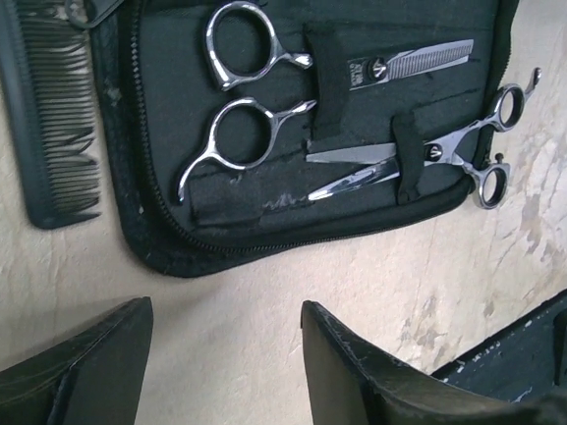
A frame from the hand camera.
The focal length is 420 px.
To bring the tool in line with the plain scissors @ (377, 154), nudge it right.
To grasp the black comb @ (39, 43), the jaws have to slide left.
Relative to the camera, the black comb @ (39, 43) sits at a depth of 0.115 meters.
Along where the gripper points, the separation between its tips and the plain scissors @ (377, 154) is 0.071 meters.
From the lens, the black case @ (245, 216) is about 0.158 meters away.
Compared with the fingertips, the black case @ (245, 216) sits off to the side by 0.007 meters to the right.
